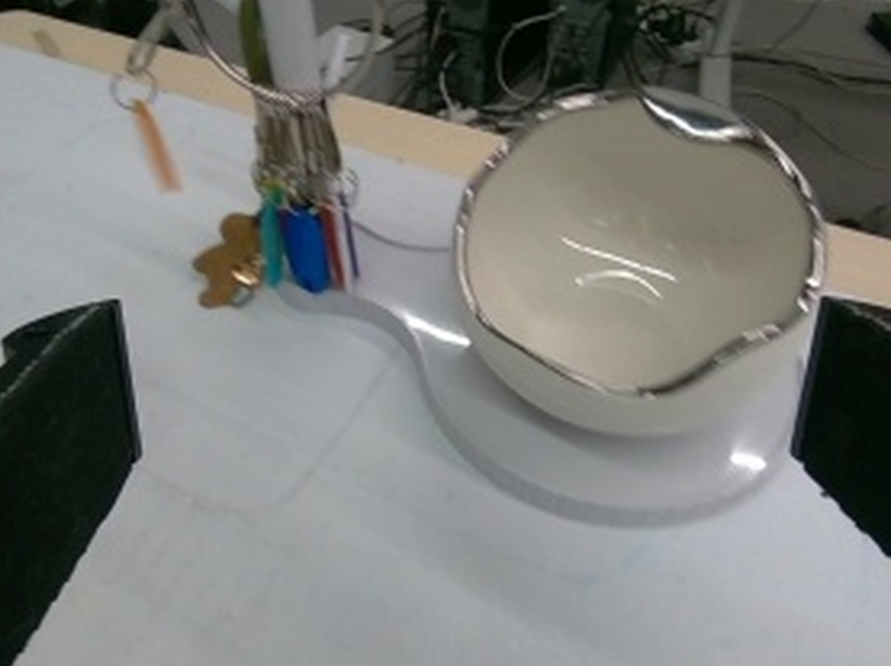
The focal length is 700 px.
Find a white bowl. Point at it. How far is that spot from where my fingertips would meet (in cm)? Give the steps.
Where the fingertips would meet: pixel (444, 339), depth ≈ 11.2 cm
White bowl: pixel (641, 230), depth ≈ 30.1 cm
Ahead = object depth - fingertip depth = 30.1 - 11.2 = 18.9 cm
Right of the fingertips ≈ 10.0 cm
Down from the fingertips ≈ -3.6 cm
Distance = √(ahead² + right² + down²) = √(18.9² + 10.0² + (-3.6)²) = 21.7 cm
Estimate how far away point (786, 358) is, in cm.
23.2
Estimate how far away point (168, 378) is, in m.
0.327
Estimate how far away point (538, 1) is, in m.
1.669
